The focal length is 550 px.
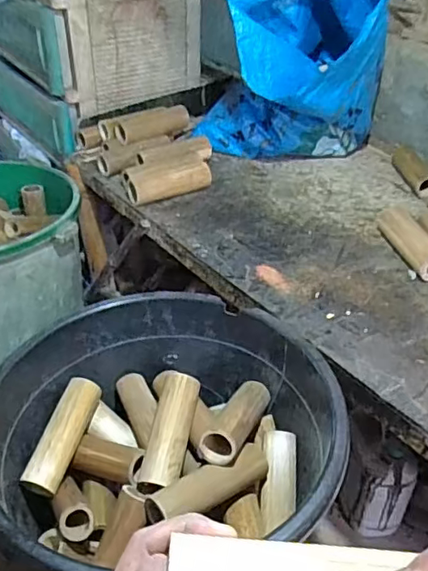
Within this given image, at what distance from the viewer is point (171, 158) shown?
1.250 metres

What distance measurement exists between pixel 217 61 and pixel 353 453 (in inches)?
56.67

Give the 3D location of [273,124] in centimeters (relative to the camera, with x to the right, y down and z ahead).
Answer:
(14.0, -38.0, 130.2)

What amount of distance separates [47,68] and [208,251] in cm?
67.7

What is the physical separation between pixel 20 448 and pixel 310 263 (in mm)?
579

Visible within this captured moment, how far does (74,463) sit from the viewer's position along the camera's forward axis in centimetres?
84.9

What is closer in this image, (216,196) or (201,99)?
(216,196)

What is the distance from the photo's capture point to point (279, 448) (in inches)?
32.91

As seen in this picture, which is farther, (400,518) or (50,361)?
(400,518)

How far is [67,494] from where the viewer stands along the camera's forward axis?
2.579ft

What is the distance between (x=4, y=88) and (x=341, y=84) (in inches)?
40.06

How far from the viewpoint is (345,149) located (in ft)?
4.458

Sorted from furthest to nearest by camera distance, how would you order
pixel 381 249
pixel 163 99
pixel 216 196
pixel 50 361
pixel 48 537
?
pixel 163 99
pixel 216 196
pixel 381 249
pixel 50 361
pixel 48 537

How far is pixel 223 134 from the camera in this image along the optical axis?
1.348m

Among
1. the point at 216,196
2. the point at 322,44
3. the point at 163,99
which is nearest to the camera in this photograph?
the point at 216,196

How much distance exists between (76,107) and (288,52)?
22.46 inches

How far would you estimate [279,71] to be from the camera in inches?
44.39

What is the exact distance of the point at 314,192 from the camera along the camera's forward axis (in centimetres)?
123.6

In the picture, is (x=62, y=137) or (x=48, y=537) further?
(x=62, y=137)

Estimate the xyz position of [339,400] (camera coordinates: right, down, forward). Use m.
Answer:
(0.164, 0.151, 0.718)

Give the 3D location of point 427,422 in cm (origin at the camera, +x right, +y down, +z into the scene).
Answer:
(27.2, 17.5, 70.3)

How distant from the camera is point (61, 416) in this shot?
83.8cm

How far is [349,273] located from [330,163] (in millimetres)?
465
